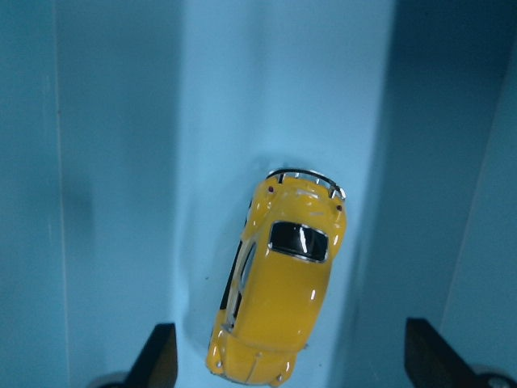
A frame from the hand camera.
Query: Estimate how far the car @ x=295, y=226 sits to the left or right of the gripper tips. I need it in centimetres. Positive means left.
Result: -0.4
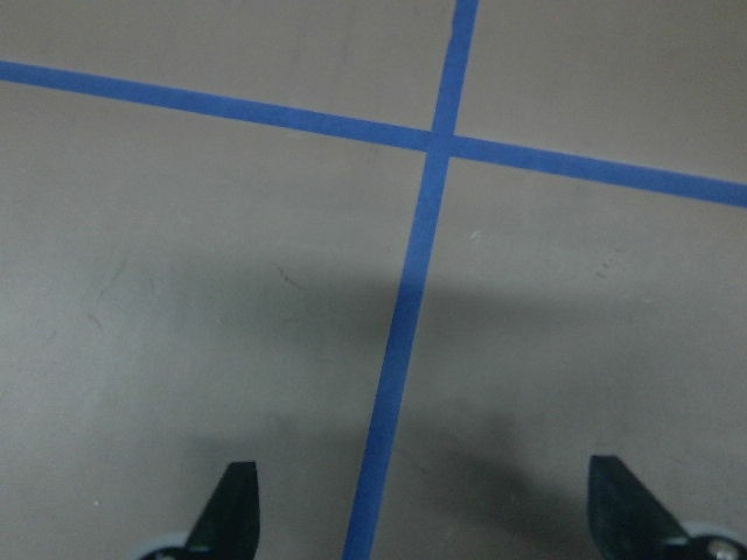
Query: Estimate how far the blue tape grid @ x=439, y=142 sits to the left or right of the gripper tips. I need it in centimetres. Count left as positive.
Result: -1.4
